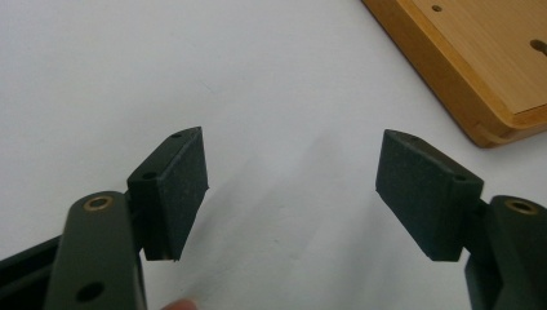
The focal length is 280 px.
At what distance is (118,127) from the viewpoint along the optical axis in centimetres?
13.8

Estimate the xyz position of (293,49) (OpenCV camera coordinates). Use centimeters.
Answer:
(1.2, -6.5, 17.4)

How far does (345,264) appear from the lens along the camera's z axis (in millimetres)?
115

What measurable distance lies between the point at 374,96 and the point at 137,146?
129 millimetres

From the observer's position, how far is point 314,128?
0.480 feet

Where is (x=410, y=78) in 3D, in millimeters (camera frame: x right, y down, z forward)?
(83, -47, 169)

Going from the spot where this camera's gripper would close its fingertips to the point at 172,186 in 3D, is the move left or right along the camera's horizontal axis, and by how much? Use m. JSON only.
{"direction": "left", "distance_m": 0.032}

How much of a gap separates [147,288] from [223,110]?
0.088 m

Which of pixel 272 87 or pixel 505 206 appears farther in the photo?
pixel 272 87

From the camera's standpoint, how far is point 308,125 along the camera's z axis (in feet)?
0.481

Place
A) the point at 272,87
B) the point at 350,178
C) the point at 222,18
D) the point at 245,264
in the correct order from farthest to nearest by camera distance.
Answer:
the point at 222,18 → the point at 272,87 → the point at 350,178 → the point at 245,264

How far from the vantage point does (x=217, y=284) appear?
0.108 m

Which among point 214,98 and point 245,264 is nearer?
point 245,264

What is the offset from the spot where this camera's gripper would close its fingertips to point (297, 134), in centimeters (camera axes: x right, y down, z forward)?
(0.7, -0.6, 3.6)

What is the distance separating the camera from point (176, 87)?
153 millimetres

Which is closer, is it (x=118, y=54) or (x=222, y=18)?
(x=118, y=54)

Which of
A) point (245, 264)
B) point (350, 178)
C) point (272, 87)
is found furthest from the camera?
point (272, 87)

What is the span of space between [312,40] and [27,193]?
169 millimetres

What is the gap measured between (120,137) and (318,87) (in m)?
0.107

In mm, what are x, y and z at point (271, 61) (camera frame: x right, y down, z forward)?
(-1, -56, 167)

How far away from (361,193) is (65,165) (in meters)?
0.137

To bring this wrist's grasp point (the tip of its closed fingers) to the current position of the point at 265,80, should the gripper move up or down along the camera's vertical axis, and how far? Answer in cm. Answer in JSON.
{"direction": "up", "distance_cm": 3.8}

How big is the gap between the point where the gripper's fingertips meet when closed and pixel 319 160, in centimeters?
3.5

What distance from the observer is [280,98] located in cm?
15.4

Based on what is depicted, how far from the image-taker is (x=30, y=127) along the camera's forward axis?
0.442 ft

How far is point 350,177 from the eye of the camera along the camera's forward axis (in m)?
0.134

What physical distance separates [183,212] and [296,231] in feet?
0.177
